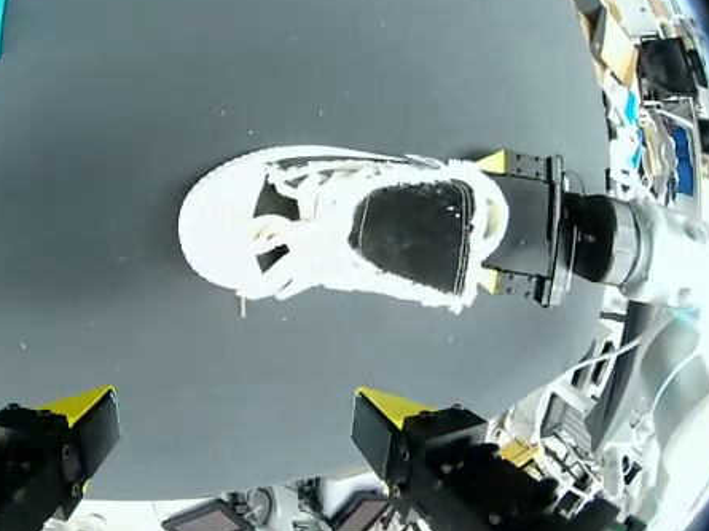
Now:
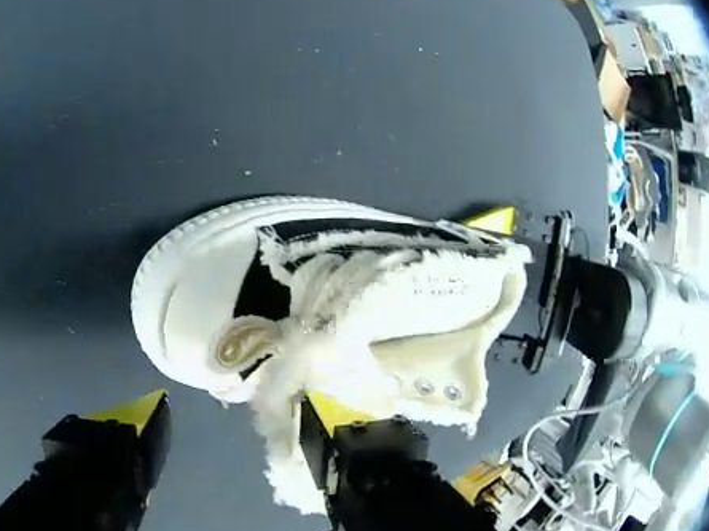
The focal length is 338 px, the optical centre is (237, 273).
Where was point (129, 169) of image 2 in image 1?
[164, 135]
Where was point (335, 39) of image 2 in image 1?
[313, 27]
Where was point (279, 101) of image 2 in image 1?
[271, 78]
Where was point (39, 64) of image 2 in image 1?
[89, 63]
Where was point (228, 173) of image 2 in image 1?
[236, 133]
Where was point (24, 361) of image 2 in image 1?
[81, 288]
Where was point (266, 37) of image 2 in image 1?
[258, 32]
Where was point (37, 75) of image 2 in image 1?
[88, 72]
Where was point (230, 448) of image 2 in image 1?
[250, 363]
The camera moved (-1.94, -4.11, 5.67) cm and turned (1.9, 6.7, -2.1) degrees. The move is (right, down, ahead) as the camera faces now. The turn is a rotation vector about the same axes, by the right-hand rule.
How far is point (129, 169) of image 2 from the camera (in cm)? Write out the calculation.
Same point in image 1: (164, 135)
Lens distortion: too large to triangulate
Estimated depth ≈ 16.7 cm
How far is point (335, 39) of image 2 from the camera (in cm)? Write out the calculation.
Same point in image 1: (313, 27)
Lens distortion: too large to triangulate
Estimated depth ≈ 16.6 cm
